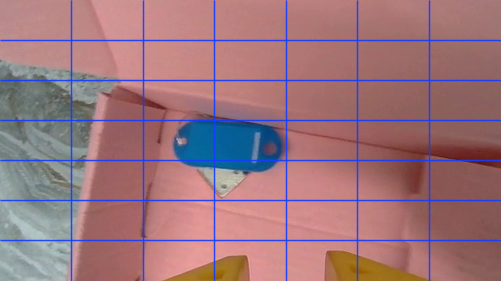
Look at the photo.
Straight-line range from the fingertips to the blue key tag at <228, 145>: 7.7cm.
